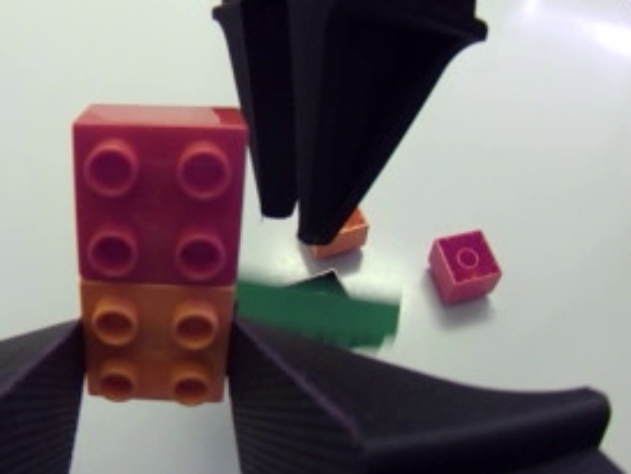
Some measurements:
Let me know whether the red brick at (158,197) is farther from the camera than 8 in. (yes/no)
no
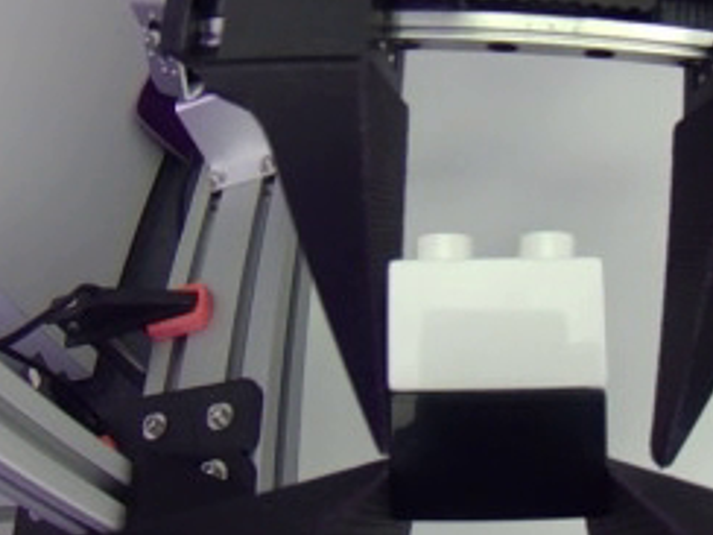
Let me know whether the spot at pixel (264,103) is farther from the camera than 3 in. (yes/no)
yes
